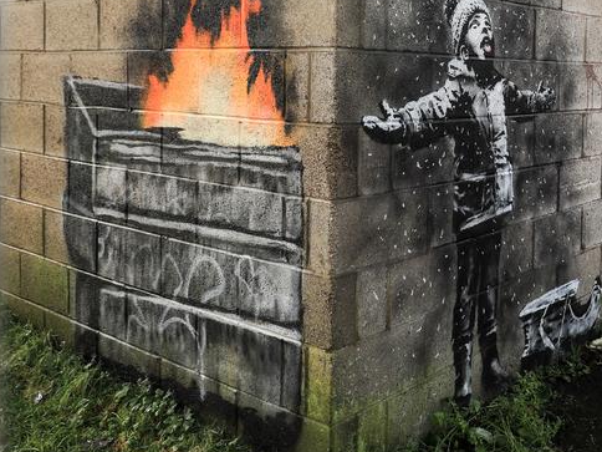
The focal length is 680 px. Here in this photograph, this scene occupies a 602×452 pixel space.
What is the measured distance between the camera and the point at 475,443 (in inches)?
116

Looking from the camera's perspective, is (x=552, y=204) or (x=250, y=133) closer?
(x=250, y=133)

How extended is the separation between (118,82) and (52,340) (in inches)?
61.0

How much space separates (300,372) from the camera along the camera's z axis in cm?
277

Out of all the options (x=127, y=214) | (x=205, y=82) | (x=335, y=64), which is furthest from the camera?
(x=127, y=214)

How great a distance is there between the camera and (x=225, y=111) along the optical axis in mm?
2969

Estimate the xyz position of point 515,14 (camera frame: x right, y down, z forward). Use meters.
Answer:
(1.05, -1.04, 3.12)

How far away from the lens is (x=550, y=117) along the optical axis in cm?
344

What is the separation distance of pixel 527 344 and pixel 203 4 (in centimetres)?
233

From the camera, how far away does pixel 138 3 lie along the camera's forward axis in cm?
336

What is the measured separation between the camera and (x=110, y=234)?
12.3 ft

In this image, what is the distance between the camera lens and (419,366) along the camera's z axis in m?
2.97

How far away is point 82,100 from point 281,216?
1637mm

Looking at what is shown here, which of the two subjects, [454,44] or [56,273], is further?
[56,273]

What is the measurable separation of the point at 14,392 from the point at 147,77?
1681mm

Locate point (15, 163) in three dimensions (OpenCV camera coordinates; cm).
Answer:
(-167, -40, 441)

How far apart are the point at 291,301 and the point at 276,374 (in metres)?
0.32

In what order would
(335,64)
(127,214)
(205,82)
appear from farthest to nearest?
(127,214), (205,82), (335,64)

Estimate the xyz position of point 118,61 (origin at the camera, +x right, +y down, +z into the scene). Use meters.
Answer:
(-0.90, -0.84, 3.54)

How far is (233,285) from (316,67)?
104 cm

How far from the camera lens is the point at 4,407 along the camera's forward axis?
11.9 feet

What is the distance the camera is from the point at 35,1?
4.09 m
